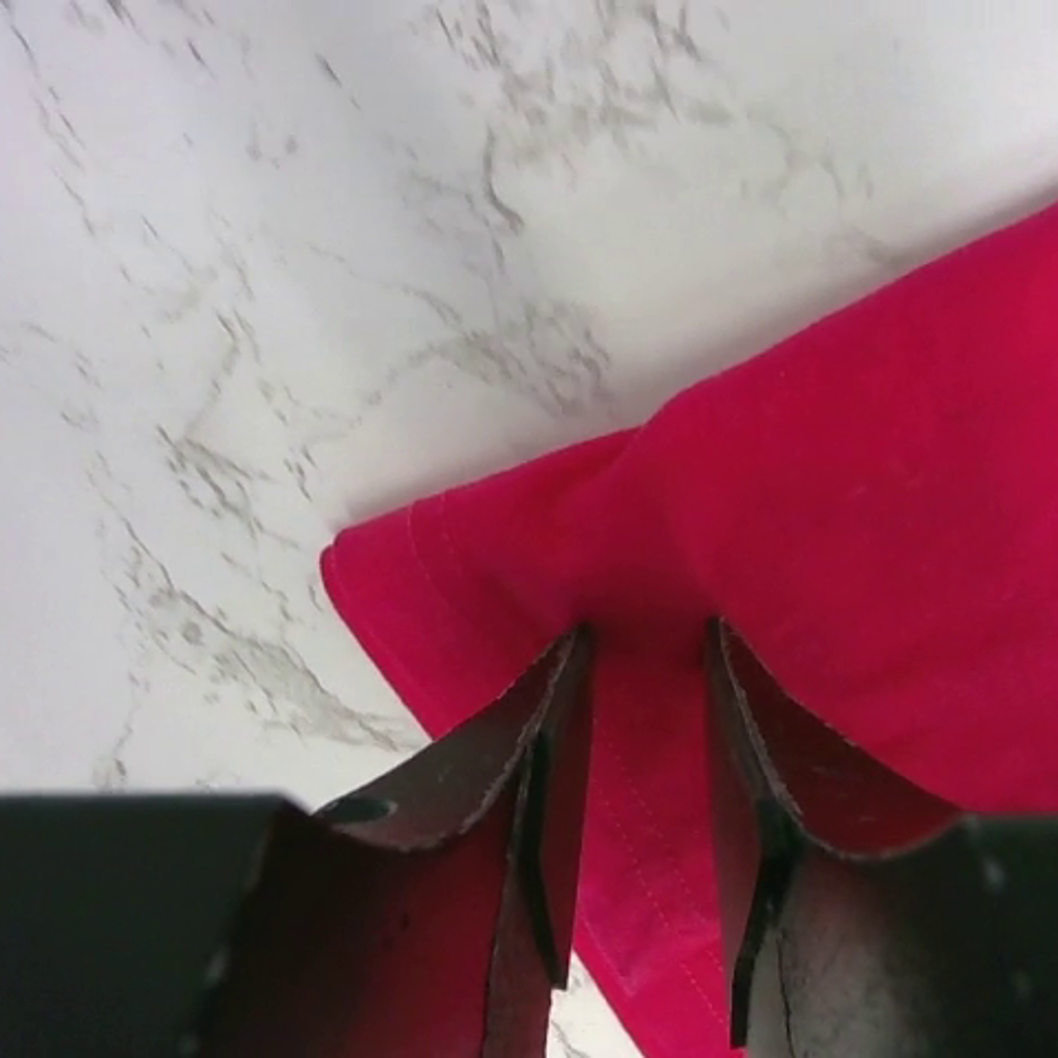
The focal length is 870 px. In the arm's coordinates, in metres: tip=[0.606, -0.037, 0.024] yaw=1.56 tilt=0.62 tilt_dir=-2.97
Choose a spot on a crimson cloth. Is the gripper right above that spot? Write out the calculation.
Crimson cloth: at (1017, 512)
Spot straight below the gripper: (644, 640)
Gap right in the picture ≈ 0.060 m
Gap up in the picture ≈ 0.024 m
Picture right, in the arm's axes = (cos(yaw), sin(yaw)) = (cos(1.56), sin(1.56)) = (0.011, 1.000)
Picture up, in the arm's axes = (-sin(yaw), cos(yaw)) = (-1.000, 0.011)
Move = gap right · picture right + gap up · picture up = 0.060 · (0.011, 1.000) + 0.024 · (-1.000, 0.011) = (-0.023, 0.060) m
Goal = tip + move = (0.606, -0.037) + (-0.023, 0.060) = (0.583, 0.023) m
Length of the move = √((-0.023)² + 0.060²) = 0.064 m
Lined up (within 0.02 m)? 0.064 ≥ 0.02, so no
